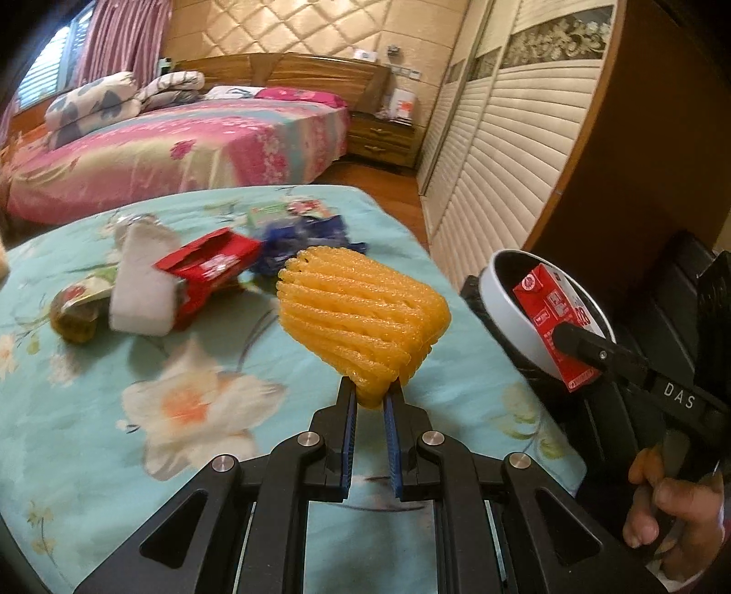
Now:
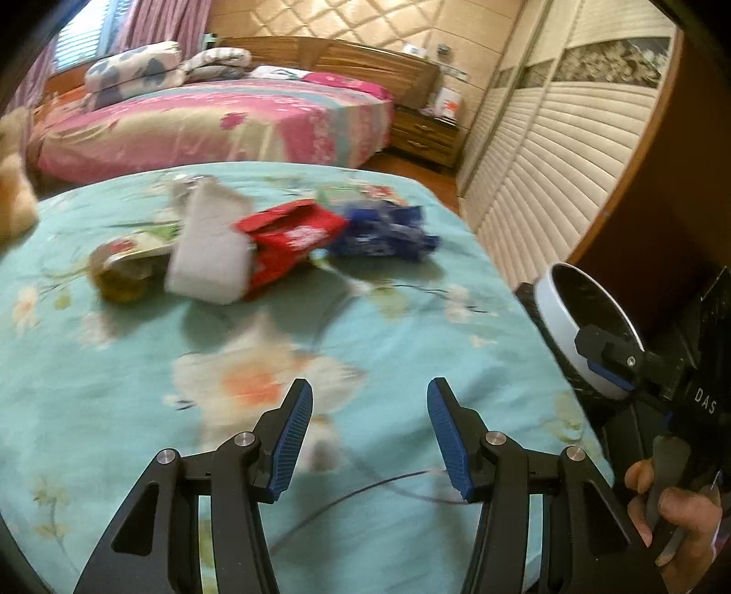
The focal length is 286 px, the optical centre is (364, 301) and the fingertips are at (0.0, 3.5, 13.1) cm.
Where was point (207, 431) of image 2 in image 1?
[151, 449]
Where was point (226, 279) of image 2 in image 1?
[155, 314]
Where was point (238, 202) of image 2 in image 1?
[164, 240]
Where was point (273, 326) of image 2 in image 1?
[201, 351]
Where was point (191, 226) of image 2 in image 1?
[124, 269]
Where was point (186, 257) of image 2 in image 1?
[120, 298]
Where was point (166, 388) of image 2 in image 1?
[119, 415]
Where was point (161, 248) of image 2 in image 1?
[104, 291]
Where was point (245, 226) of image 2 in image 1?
[162, 264]
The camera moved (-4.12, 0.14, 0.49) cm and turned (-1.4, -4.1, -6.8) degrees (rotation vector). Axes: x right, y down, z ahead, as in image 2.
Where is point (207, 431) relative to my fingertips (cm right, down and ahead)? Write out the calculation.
Same point in image 1: (151, 449)
Lens distortion: too large to triangulate
Estimated depth ~ 11.3 cm
Right of the camera ~ -7.6 cm
Down from the camera ~ 6.3 cm
From the fingertips = (right, down, depth) - fingertips = (-7.6, 6.3, 11.3) - (0.0, 3.5, 13.1) = (-7.6, 2.8, -1.8) cm
Between the fingers? no
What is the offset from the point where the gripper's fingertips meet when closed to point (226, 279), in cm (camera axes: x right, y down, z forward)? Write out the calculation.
Same point in image 1: (155, 314)
Lens distortion: too large to triangulate
Estimated depth ~ 14.9 cm
Right of the camera ~ -7.8 cm
Down from the camera ~ -1.2 cm
From the fingertips = (right, down, depth) - fingertips = (-7.8, -1.2, 14.9) - (0.0, 3.5, 13.1) = (-7.8, -4.7, 1.8) cm
Between the fingers? no
